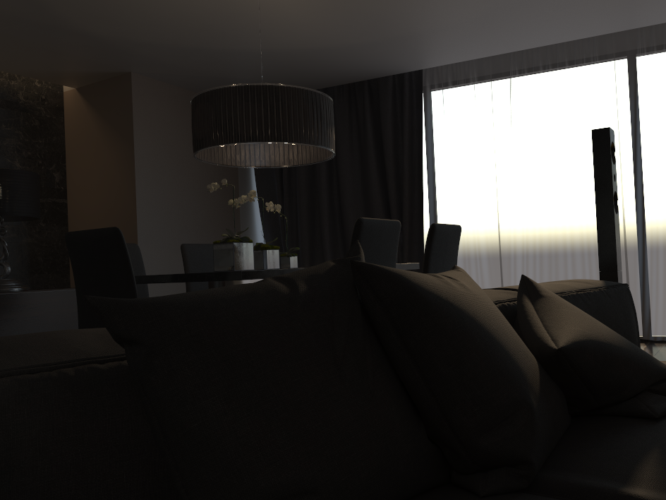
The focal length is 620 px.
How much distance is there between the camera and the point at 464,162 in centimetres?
580

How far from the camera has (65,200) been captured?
6024mm

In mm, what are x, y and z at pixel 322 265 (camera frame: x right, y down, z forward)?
(-16, 26, 1009)

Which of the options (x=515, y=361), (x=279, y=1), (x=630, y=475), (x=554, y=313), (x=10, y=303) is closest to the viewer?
(x=630, y=475)

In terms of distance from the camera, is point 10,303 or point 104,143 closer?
point 10,303

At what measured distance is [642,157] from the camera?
16.3 feet

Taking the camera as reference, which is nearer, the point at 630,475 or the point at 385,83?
the point at 630,475

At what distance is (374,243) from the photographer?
274 cm

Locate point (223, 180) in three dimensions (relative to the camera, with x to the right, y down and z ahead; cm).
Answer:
(-58, -38, 344)

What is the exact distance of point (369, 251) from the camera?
272cm

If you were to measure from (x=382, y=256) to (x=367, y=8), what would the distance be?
7.13ft

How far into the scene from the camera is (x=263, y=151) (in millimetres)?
3523

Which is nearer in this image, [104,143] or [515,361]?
[515,361]

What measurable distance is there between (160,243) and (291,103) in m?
2.81

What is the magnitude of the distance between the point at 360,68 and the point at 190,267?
2419 millimetres

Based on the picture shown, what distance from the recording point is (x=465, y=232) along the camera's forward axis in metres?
5.82

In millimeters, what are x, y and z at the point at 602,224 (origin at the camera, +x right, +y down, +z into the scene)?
(1089, -102, 2416)

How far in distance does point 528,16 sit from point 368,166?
7.19 feet

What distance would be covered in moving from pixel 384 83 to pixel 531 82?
1.39m

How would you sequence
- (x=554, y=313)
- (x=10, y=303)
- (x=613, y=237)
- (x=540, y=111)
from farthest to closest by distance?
(x=540, y=111)
(x=10, y=303)
(x=613, y=237)
(x=554, y=313)

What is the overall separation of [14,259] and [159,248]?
1194mm

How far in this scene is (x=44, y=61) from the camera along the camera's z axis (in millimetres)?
5201

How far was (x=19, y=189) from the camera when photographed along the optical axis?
5046 millimetres
